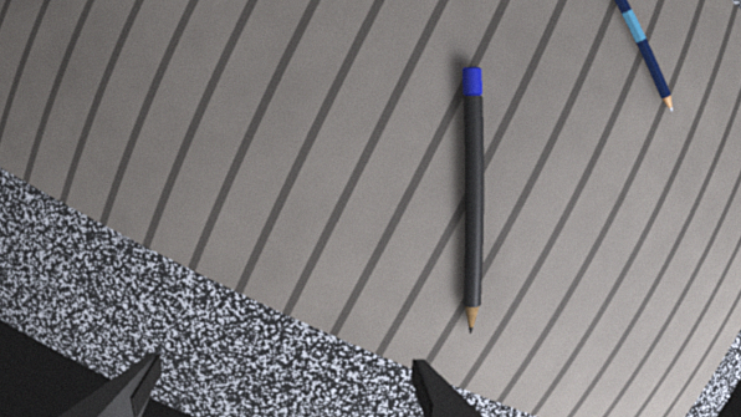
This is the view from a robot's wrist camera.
**In a straight line, how far is the pencil at (629, 19) from the fingertips? (in m)**
0.252

**For alignment with pixel (664, 388), would you move the gripper left or right?**
right

**Work out how much the end effector should move sideways and vertically to point at the pen at (473, 191). (in m) Positive means left and up.**
-0.090, 0.041

